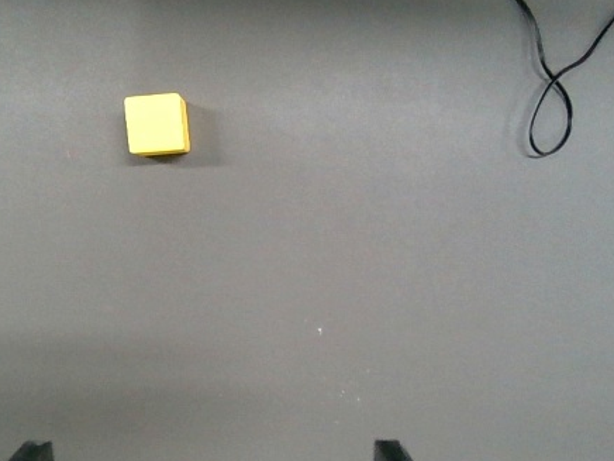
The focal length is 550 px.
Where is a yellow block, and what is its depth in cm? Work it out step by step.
Pixel: (155, 117)
Edge pixels: (154, 94), (159, 155)
Apparent size = √((159 − 154)² + (155 − 94)²) = 61 px
Actual size ≈ 5.3 cm
Depth = focal length × actual size ÷ apparent size = 550 × 5.3 ÷ 61 = 47.8 cm
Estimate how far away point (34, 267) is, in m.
0.56
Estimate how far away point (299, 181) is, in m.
0.54
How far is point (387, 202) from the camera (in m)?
0.54
